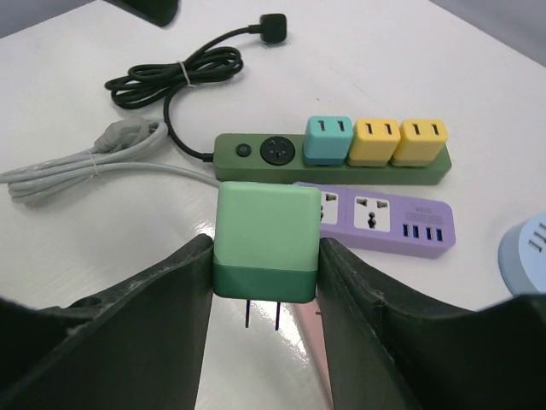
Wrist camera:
The span of the teal plug at (328, 134) from edge to edge is 0.04m.
The real width of the yellow plug at (376, 140) is roughly 0.04m.
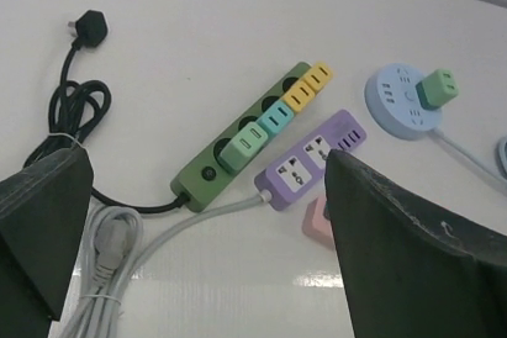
The span of the green plug at (437, 88) from edge to edge is 0.05m.
